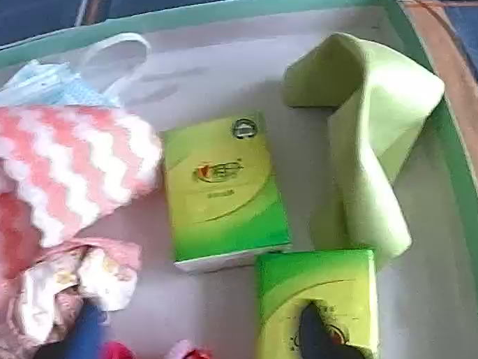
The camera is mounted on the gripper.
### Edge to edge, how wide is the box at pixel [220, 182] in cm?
4.5 cm

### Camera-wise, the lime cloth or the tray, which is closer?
the lime cloth

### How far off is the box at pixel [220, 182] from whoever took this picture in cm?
17.7 cm

